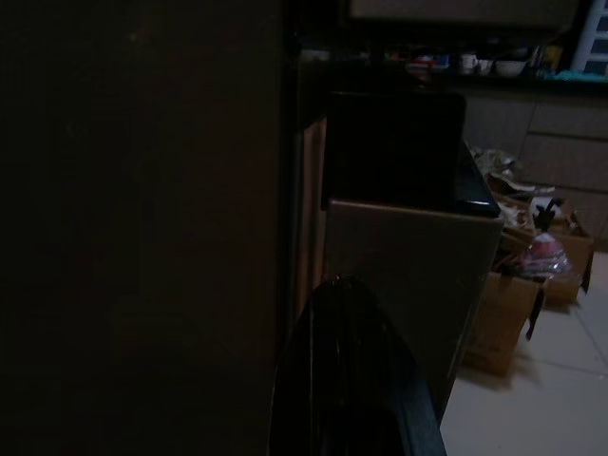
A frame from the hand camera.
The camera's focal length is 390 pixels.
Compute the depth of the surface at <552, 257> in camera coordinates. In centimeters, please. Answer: The surface at <552, 257> sits about 99.6 cm away.
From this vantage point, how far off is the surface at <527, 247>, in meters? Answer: It's 0.987 m away.
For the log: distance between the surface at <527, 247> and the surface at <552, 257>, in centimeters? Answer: 7.6 cm or so.
